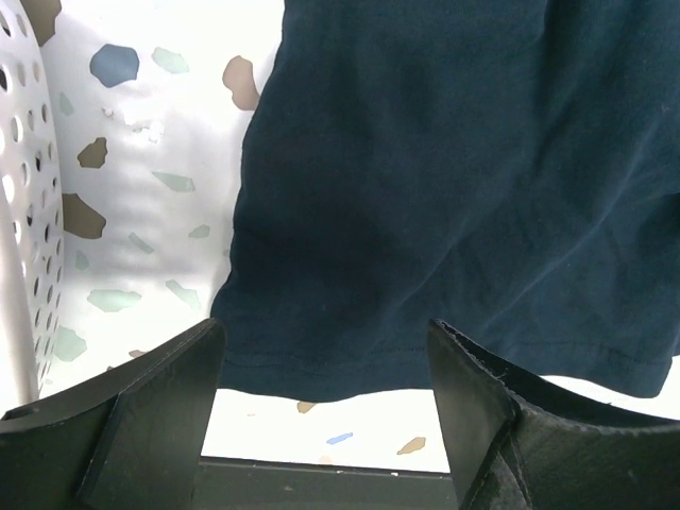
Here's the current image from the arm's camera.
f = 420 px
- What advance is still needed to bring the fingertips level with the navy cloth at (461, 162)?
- 0.057 metres.
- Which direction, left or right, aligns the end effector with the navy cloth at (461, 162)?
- Right.
